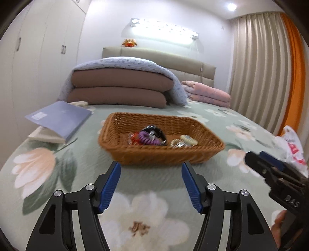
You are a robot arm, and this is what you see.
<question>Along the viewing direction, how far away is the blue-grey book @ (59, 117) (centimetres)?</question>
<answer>31.5 centimetres</answer>
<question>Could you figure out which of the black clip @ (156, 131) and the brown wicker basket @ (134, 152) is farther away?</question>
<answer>the black clip</answer>
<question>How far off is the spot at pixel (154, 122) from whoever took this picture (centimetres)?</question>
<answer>37.0 centimetres</answer>
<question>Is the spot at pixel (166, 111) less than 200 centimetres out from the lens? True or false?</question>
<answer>true</answer>
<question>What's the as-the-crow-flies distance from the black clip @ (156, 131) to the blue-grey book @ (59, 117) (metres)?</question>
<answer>0.329 metres</answer>
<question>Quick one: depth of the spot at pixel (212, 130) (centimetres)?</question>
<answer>50.1 centimetres</answer>
